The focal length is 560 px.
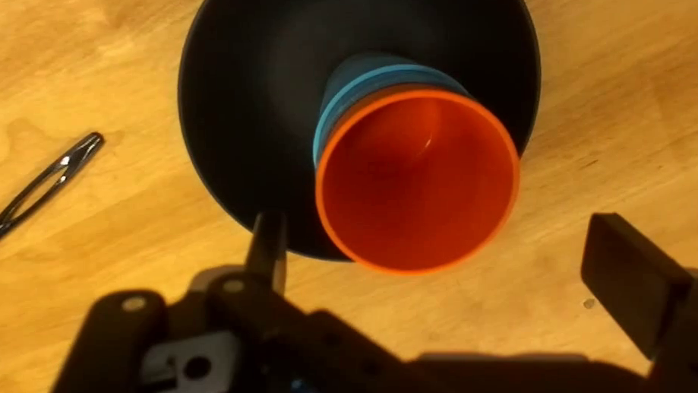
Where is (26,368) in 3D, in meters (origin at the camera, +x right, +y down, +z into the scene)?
(-0.224, 0.119, 0.385)

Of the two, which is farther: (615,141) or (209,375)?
(615,141)

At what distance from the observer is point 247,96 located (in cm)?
30.2

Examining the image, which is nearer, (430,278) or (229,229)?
(229,229)

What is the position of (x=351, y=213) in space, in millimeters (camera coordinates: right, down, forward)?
(1, 7, 242)

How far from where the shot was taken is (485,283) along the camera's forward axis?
39.3cm

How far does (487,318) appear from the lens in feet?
1.333

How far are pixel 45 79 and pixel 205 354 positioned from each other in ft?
0.831

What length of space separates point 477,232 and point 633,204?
202mm

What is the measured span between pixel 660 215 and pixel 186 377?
36.2 centimetres

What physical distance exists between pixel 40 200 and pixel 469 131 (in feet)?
0.828

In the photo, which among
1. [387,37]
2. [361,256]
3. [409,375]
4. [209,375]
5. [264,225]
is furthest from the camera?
[387,37]

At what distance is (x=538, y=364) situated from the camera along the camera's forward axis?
9.8 centimetres

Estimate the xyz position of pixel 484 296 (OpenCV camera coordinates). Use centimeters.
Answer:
(9.5, 6.9, 39.8)

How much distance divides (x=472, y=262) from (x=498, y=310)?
0.047m

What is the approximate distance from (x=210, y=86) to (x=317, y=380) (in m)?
0.211

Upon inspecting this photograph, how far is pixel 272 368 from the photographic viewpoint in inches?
3.77

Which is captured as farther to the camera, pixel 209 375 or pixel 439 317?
pixel 439 317

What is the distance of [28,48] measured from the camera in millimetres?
294

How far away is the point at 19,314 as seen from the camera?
0.366 m

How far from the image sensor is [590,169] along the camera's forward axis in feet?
1.188

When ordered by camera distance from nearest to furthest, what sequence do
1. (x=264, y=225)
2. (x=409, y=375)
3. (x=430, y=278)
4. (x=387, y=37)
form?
(x=409, y=375) < (x=264, y=225) < (x=387, y=37) < (x=430, y=278)

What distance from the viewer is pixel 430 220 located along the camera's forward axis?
0.831 ft
